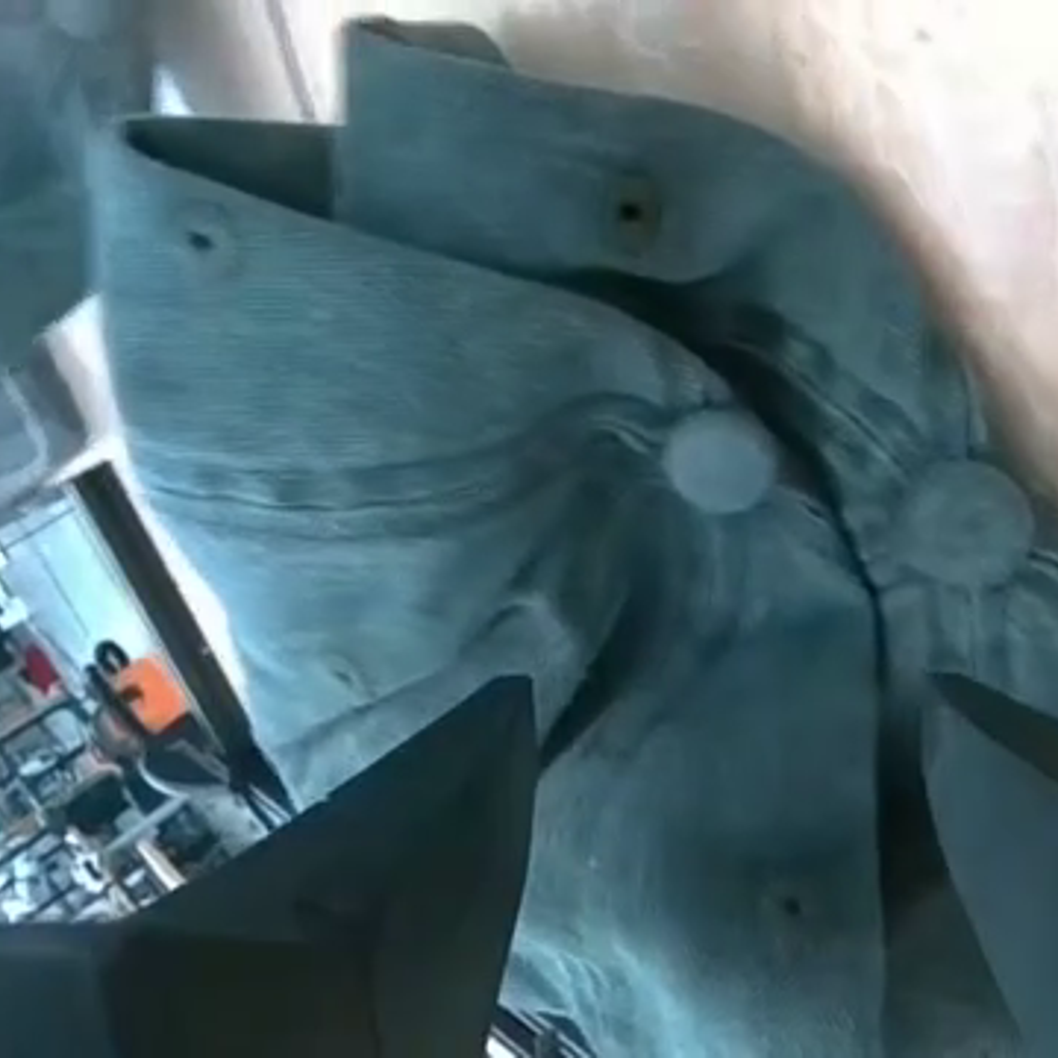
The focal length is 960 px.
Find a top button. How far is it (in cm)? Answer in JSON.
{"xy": [968, 527], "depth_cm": 11.5}
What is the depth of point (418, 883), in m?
0.069
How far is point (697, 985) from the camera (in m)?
0.133
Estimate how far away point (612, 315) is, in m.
0.120
